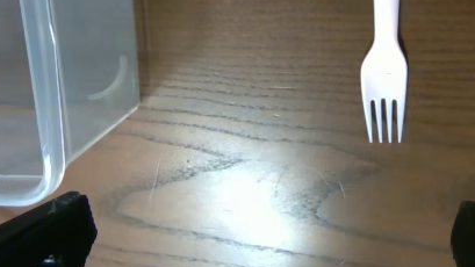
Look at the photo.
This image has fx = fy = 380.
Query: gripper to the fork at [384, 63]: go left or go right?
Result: Right.
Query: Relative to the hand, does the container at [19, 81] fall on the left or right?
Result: Left.
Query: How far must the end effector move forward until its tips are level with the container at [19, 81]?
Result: 15.7 centimeters.
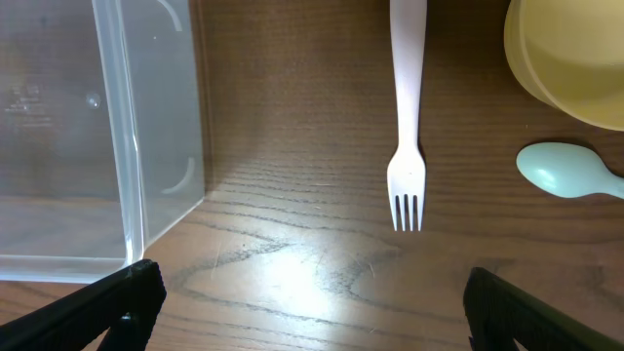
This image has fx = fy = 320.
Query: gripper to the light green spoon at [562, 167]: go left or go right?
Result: Right.
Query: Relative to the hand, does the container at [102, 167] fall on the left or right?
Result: Left.
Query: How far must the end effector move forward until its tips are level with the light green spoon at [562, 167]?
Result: 11.2 centimeters.
